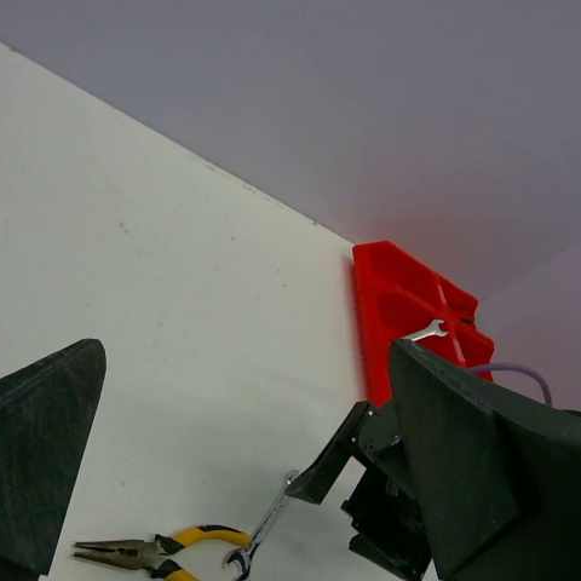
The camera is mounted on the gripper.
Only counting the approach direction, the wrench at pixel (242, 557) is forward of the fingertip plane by 11 millimeters.
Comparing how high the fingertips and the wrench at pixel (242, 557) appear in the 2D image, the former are higher.
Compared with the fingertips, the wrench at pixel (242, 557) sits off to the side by 15 millimeters left.
